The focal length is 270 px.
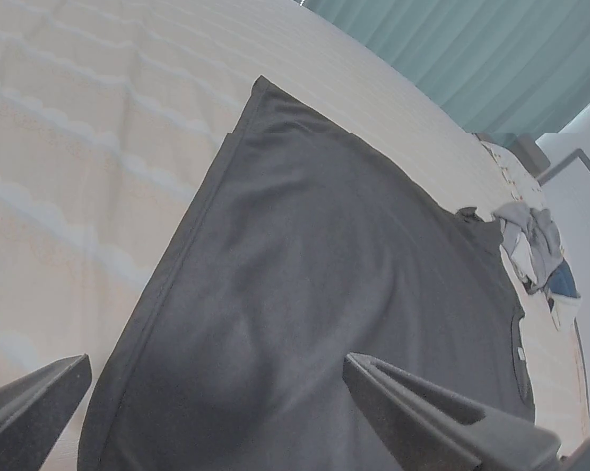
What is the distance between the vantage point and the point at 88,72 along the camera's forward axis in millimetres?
193

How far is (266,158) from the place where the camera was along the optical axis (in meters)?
0.263

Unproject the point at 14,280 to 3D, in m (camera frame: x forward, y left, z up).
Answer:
(0.099, 0.150, -0.027)

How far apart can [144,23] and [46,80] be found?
21.0 centimetres

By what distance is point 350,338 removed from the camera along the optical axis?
0.709 ft

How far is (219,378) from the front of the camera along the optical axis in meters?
0.146

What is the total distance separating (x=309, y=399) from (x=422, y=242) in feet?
0.860

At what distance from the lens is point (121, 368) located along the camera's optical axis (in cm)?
11.9

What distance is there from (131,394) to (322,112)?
414 millimetres

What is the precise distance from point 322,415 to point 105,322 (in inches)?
6.01

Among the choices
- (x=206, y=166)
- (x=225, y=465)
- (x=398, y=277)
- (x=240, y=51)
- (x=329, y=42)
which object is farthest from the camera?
(x=329, y=42)

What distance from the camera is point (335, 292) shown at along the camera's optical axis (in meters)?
0.230

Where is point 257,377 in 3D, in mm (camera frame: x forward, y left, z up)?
(159, 20, -88)

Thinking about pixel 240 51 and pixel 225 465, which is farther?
pixel 240 51

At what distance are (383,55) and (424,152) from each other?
113.9cm

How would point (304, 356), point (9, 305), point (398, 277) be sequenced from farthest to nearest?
1. point (398, 277)
2. point (304, 356)
3. point (9, 305)

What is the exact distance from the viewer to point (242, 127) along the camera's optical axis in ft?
0.886

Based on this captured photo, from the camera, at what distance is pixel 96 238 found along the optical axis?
0.140 m

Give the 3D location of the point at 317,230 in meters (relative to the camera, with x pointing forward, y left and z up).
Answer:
(0.253, -0.020, 0.004)

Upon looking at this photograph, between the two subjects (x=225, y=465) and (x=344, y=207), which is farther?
(x=344, y=207)

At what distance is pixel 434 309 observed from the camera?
1.017 feet

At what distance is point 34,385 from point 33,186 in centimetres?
14.6

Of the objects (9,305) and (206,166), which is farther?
(206,166)
